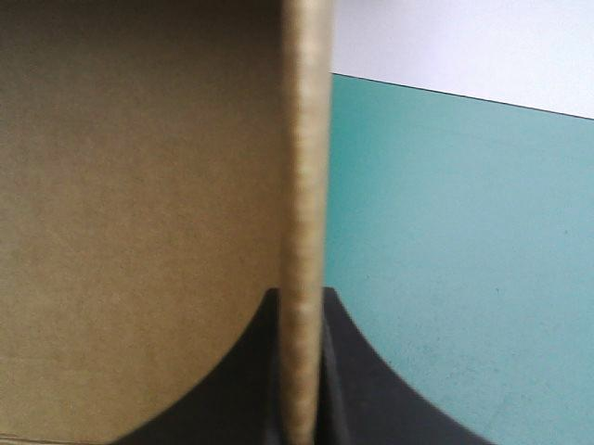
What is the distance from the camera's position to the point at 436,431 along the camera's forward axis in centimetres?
6.2

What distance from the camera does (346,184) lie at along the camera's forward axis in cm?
50.7

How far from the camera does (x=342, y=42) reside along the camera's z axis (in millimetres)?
606

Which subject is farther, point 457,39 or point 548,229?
point 457,39

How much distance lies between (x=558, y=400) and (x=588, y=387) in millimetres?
27

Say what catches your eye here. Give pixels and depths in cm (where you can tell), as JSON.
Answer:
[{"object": "teal-green cover", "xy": [464, 260], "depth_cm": 44.0}, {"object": "brown box", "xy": [140, 223]}]

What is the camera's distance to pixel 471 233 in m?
0.452

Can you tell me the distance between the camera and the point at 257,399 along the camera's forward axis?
7.1cm

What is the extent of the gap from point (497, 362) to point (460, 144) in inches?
9.02

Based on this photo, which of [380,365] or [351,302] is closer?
[380,365]

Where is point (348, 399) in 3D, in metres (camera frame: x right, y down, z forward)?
(0.008, 0.031, 0.071)

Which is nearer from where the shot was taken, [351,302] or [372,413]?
[372,413]

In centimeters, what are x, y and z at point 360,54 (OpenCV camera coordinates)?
(8.3, -19.0, 59.4)

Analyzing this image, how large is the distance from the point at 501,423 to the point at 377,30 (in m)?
0.463

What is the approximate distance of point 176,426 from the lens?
0.062 meters

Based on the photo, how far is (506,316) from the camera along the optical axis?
40.8 cm

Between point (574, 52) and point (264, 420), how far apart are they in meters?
0.585

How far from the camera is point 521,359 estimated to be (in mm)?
390
